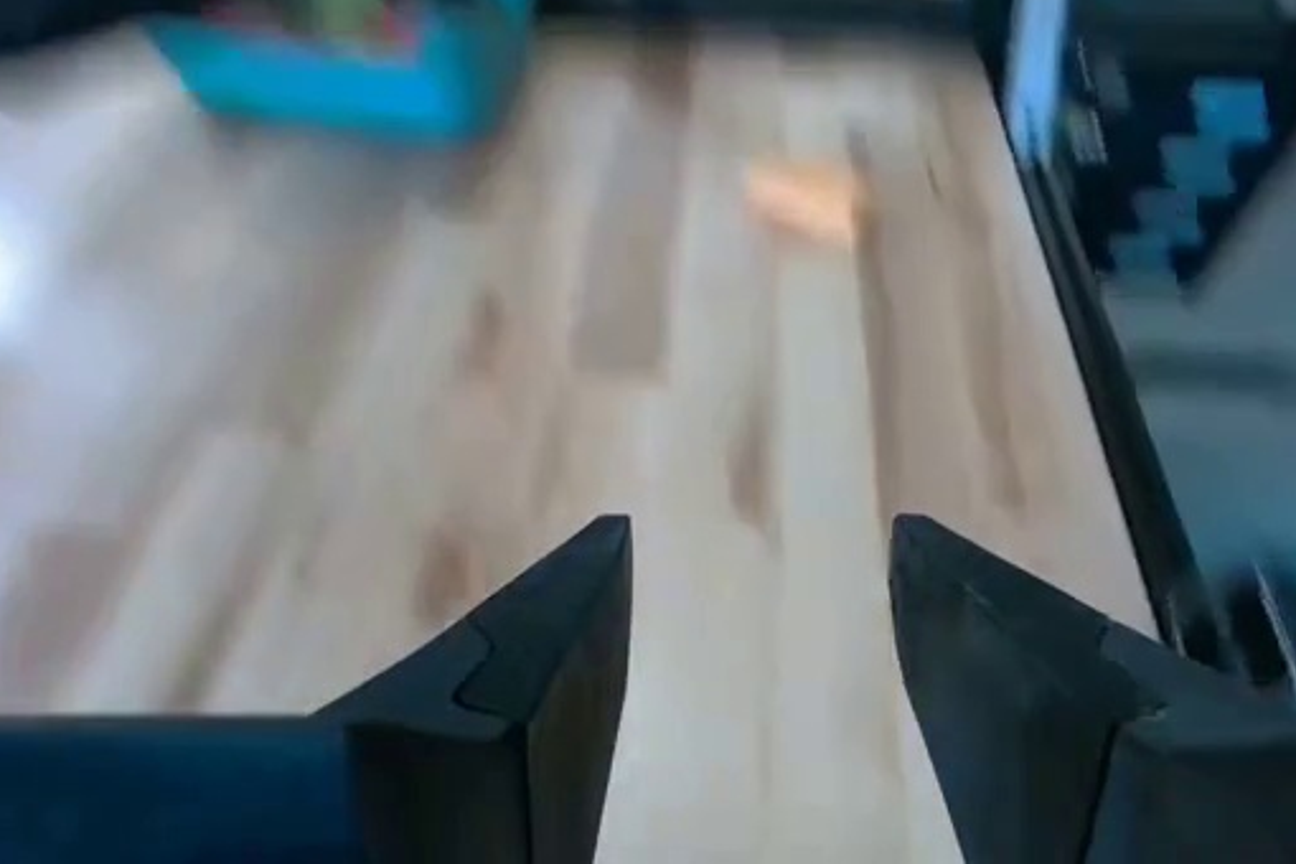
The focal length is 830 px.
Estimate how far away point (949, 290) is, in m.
0.417
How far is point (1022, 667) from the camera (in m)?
0.072
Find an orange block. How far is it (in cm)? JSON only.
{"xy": [804, 194], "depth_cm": 46.6}
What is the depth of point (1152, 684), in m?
0.064
